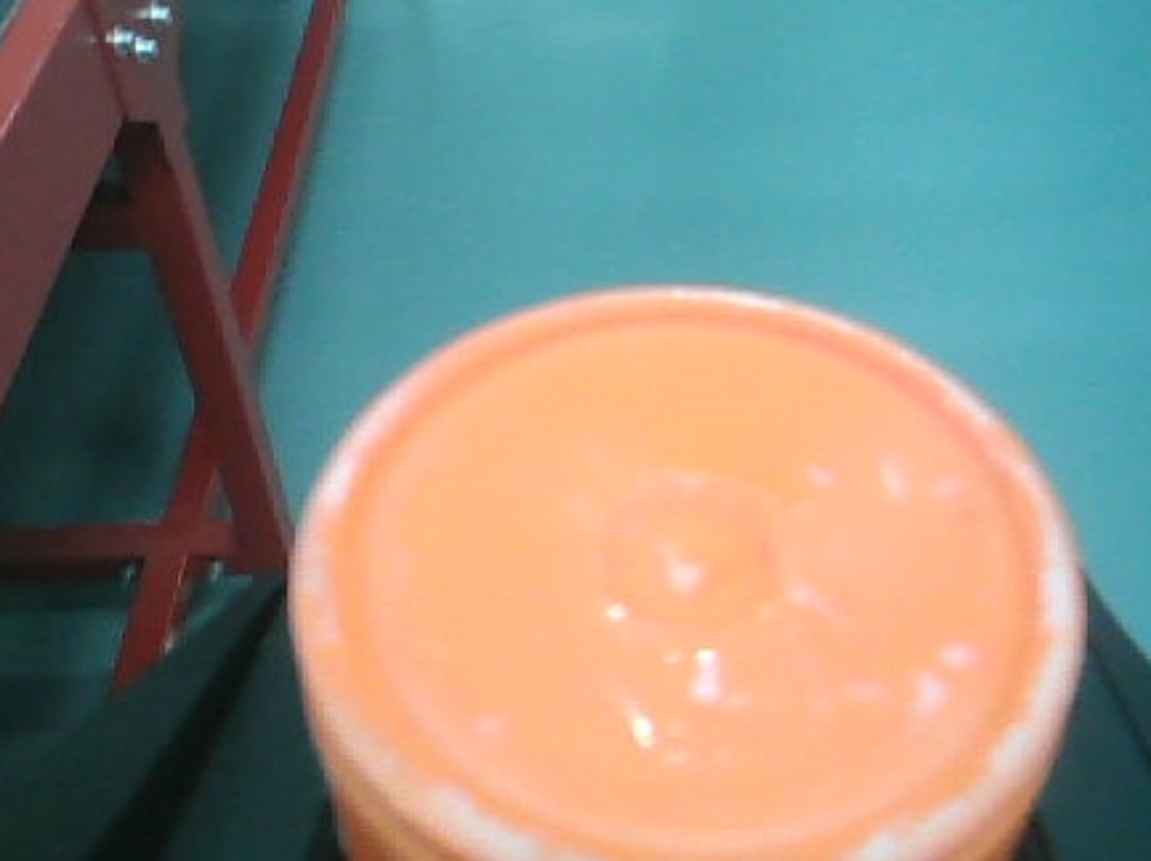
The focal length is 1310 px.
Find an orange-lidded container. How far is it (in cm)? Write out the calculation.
Location: (684, 593)
Opposite edges: (293, 632), (1083, 632)
Size in pixels = 1083 - 293 = 790 px
Real size ≈ 5.0 cm
Depth = focal length × real size / size in pixels = 1310 × 5.0 / 790 = 8.3 cm
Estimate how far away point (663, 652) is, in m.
0.083
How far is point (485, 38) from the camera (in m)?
2.166
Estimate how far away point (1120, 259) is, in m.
1.782
